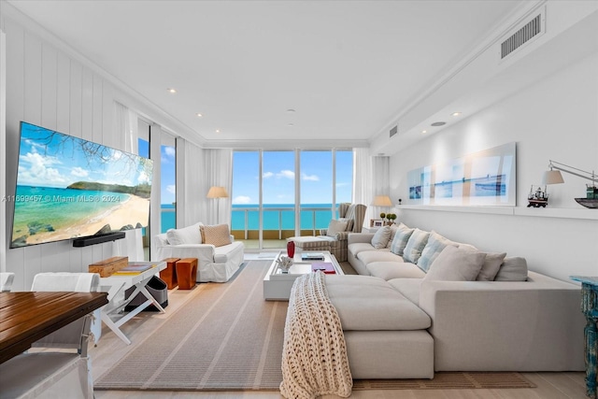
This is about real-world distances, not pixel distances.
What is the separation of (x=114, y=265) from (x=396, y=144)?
478 centimetres

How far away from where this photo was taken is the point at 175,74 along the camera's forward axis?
3330 millimetres

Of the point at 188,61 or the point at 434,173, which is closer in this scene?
the point at 188,61

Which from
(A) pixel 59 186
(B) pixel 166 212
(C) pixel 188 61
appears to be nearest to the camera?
(A) pixel 59 186

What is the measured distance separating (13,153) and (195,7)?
179 centimetres

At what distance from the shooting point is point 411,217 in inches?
218

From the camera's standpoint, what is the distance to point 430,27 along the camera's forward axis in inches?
95.8

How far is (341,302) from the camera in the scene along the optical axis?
222 cm

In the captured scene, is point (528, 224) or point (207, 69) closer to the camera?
point (528, 224)

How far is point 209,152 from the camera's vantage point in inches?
279

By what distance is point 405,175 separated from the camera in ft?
19.4

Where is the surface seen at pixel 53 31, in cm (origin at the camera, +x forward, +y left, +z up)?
(253, 210, 144)

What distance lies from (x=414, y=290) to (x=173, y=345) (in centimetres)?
214

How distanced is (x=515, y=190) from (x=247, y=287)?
3466 mm

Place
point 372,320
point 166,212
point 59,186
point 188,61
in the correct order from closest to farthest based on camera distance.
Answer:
point 372,320 → point 59,186 → point 188,61 → point 166,212

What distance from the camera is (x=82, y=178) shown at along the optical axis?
274 centimetres

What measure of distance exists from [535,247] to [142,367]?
3.43 m

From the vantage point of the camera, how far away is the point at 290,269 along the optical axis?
3975 millimetres

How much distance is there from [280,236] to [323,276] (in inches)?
235

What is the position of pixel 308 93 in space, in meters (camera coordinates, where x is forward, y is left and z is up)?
(3.91, -0.13, 1.40)

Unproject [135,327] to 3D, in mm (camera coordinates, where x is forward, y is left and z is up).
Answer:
(2938, 1635, -1276)

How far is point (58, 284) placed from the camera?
1848 millimetres

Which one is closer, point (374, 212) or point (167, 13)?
point (167, 13)
